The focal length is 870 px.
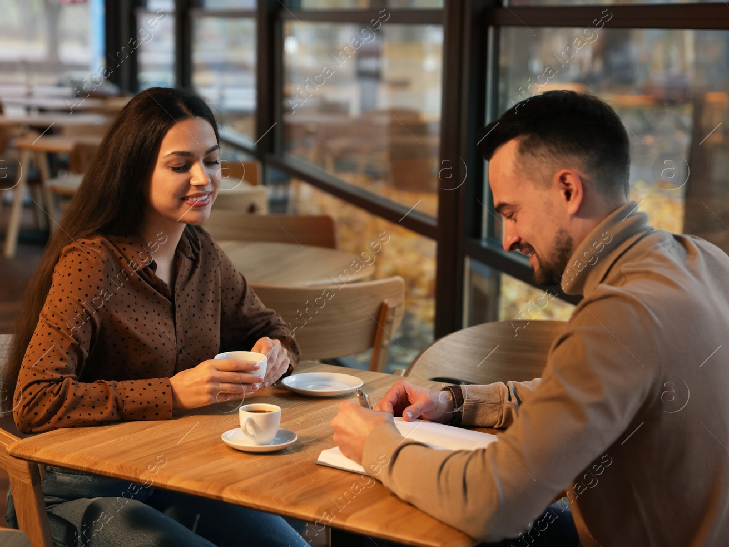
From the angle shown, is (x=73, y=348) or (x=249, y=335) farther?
(x=249, y=335)

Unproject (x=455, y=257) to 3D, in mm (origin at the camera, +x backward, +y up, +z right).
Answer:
(-3336, 62, 346)

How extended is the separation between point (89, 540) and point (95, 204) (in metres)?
0.65

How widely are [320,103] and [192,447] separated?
158 inches

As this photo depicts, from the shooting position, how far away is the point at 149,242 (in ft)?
5.90

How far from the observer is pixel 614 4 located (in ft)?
8.35

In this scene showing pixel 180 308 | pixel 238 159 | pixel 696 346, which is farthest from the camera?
pixel 238 159

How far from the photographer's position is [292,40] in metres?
5.64

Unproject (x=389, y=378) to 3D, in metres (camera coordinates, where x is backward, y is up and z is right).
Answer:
(-1.84, -0.22, 0.05)

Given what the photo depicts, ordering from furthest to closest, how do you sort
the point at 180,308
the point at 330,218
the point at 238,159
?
the point at 238,159, the point at 330,218, the point at 180,308

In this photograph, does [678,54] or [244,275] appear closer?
[678,54]

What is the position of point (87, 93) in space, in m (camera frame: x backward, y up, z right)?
(-8.78, 1.83, -2.82)

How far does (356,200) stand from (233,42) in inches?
120

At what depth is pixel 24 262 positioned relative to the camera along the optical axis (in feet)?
20.1

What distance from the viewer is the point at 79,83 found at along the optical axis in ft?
31.3

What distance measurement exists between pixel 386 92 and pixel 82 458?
327 cm

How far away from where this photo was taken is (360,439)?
1334 millimetres

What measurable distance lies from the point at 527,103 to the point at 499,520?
0.67 meters

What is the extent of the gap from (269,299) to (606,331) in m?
1.32

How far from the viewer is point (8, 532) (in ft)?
3.94

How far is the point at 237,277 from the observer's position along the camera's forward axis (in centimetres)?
203

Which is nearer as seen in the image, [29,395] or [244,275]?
[29,395]

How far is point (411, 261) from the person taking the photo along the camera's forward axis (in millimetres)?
3963
